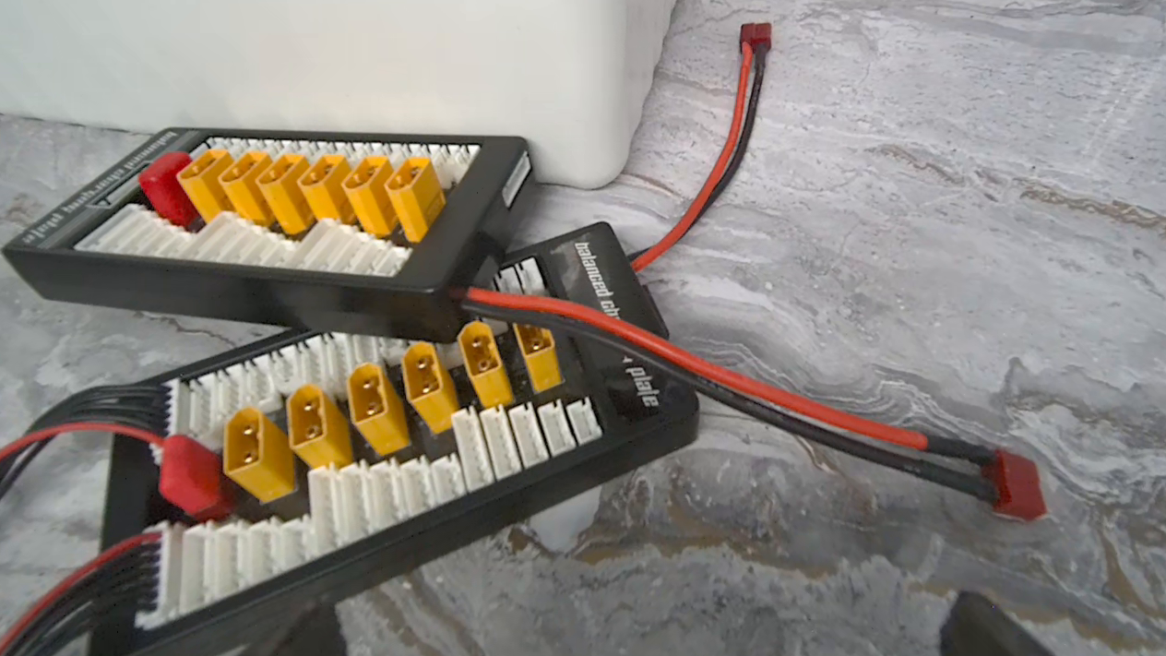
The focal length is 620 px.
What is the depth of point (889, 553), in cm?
14.8
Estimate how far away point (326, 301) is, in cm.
16.1
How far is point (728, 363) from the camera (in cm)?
18.1
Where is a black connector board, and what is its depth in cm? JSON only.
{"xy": [325, 274], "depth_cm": 15.9}
